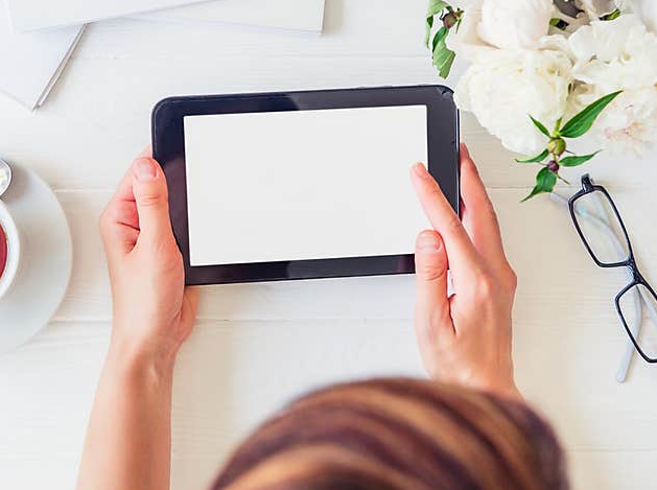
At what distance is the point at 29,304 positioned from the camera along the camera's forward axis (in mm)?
597

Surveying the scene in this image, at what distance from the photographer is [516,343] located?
659 millimetres

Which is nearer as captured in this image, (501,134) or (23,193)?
(501,134)

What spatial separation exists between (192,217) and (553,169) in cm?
27

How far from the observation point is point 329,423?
0.25m

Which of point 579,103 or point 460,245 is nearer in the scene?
point 579,103

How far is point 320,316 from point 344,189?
0.11 metres

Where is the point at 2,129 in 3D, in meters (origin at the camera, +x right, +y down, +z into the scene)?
(-0.27, -0.09, 0.62)

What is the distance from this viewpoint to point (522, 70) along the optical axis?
46cm

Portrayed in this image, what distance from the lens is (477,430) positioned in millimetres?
248

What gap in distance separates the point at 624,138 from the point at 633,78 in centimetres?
5

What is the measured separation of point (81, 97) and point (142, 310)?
0.18 meters

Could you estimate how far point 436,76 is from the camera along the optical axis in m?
0.65

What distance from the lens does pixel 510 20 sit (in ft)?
1.52

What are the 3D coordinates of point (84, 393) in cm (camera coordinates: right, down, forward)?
(-20, 12, 62)

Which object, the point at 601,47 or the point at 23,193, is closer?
the point at 601,47

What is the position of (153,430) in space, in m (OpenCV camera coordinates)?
(-0.14, 0.15, 0.61)

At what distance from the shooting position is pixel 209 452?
0.62 m

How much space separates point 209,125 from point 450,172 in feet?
0.64

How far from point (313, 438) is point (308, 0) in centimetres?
47

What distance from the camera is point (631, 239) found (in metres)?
0.68
